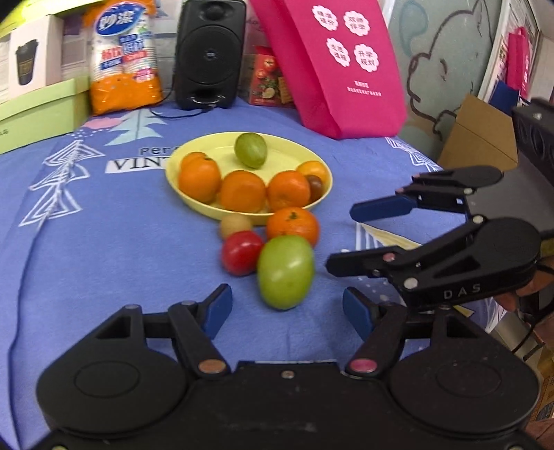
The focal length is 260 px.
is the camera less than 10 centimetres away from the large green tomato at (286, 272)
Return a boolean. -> false
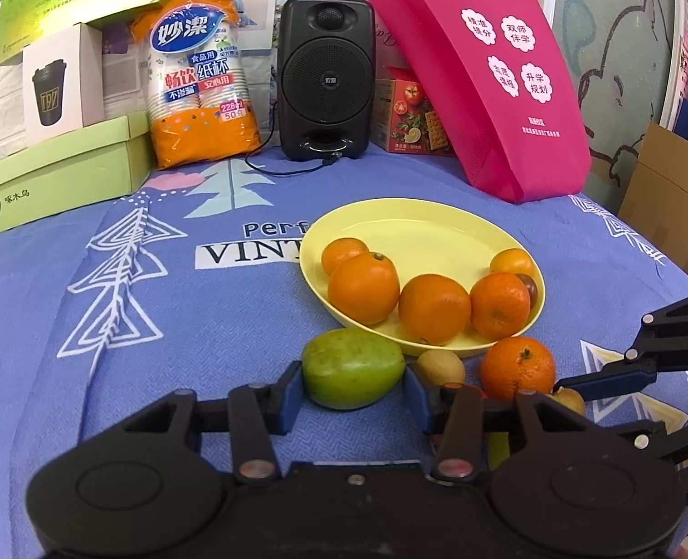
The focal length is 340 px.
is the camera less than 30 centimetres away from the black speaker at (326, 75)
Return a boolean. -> false
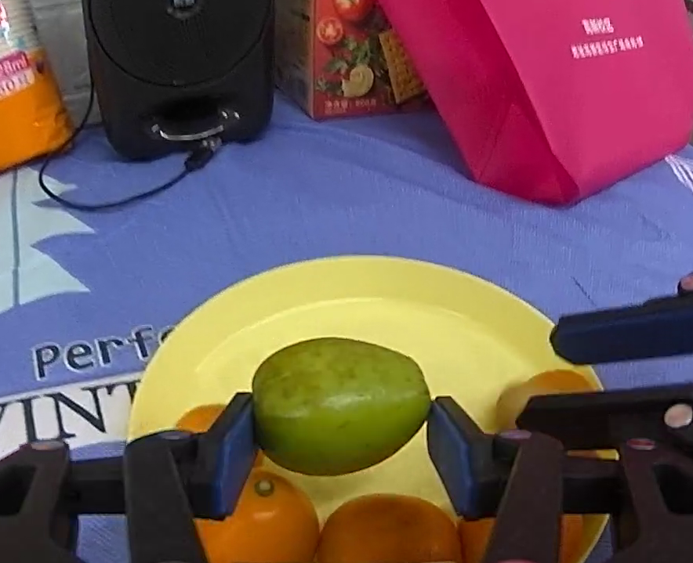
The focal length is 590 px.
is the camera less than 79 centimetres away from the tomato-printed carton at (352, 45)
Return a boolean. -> true
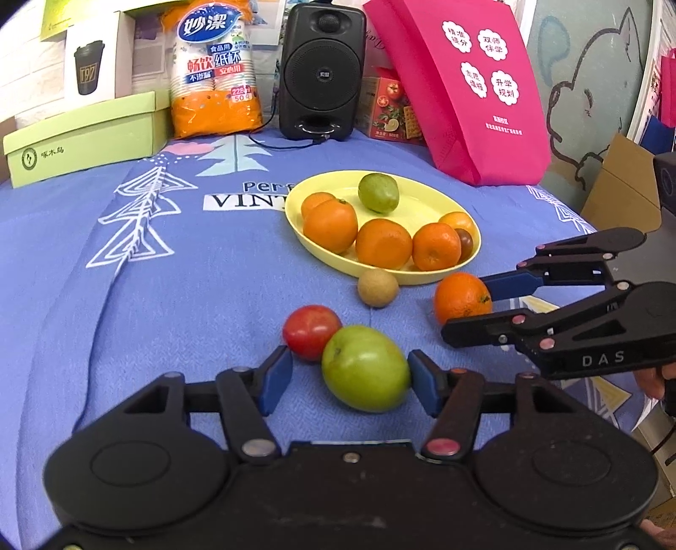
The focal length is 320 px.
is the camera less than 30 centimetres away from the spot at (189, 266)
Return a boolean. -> true
